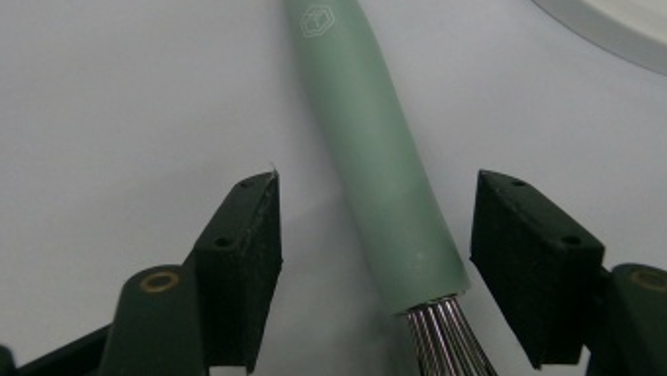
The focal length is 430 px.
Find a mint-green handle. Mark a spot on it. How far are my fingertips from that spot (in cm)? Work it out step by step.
Where the fingertips would meet: pixel (370, 208), depth ≈ 11.4 cm
Mint-green handle: pixel (415, 265), depth ≈ 10.1 cm
Ahead = object depth − fingertip depth = 10.1 − 11.4 = -1.3 cm
Right of the fingertips ≈ 1.0 cm
Down from the fingertips ≈ 1.3 cm
Distance = √(ahead² + right² + down²) = √((-1.3)² + 1.0² + 1.3²) = 2.1 cm
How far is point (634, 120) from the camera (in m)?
0.140
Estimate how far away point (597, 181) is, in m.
0.135
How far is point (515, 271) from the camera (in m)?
0.082
